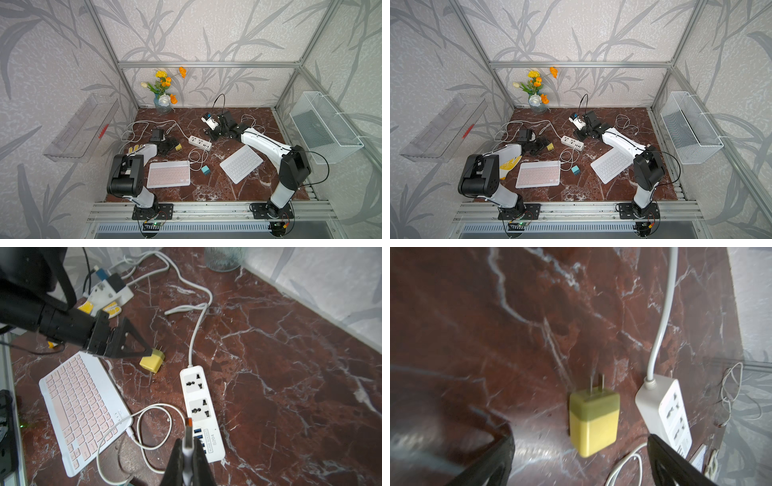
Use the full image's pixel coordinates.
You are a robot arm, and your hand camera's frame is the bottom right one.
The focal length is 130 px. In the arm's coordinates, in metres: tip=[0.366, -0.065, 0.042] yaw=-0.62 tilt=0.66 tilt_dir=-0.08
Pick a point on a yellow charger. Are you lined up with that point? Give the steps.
Yellow charger: pixel (593, 423)
Where the gripper would land, going straight down: (561, 421)
Offset right in the picture ≈ 0.015 m
Offset up in the picture ≈ 0.007 m
Picture right, in the arm's axes = (cos(yaw), sin(yaw)) = (cos(-0.62), sin(-0.62)) = (0.814, -0.581)
Picture up, in the arm's axes = (-sin(yaw), cos(yaw)) = (0.581, 0.814)
Move = offset right · picture right + offset up · picture up = 0.015 · (0.814, -0.581) + 0.007 · (0.581, 0.814) = (0.016, -0.003) m
New position = tip + move = (0.366, -0.065) + (0.016, -0.003) = (0.382, -0.068) m
Distance to move = √(0.016² + (-0.003)²) = 0.016 m
Lined up (within 0.02 m)? 0.016 < 0.02, so yes
